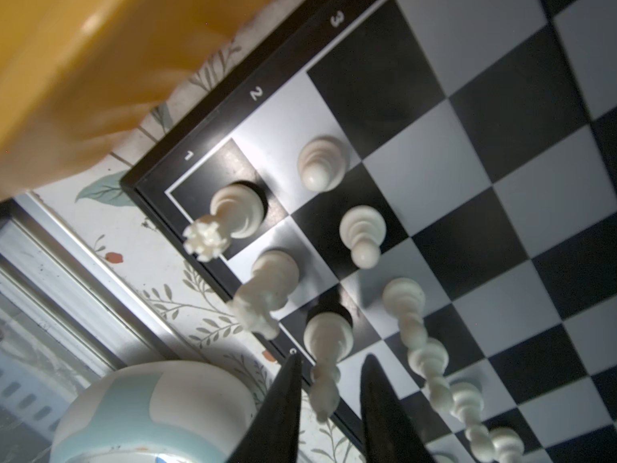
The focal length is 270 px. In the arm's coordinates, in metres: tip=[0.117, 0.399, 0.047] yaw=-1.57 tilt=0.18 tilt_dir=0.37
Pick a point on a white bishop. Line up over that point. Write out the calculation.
White bishop: pixel (327, 339)
Where the gripper would land: (329, 370)
Offset right in the picture: about -0.001 m
Offset up in the picture: about 0.005 m
Picture right, in the arm's axes = (cos(yaw), sin(yaw)) = (cos(-1.57), sin(-1.57)) = (0.001, -1.000)
Picture up, in the arm's axes = (-sin(yaw), cos(yaw)) = (1.000, 0.001)
Move = offset right * picture right + offset up * picture up = -0.001 * (0.001, -1.000) + 0.005 * (1.000, 0.001) = (0.005, 0.001) m
Goal = tip + move = (0.117, 0.399) + (0.005, 0.001) = (0.122, 0.400) m
Length of the move = sqrt(0.005^2 + 0.001^2) = 0.005 m
Lined up before moving (within 0.02 m)? 0.005 < 0.02, so yes
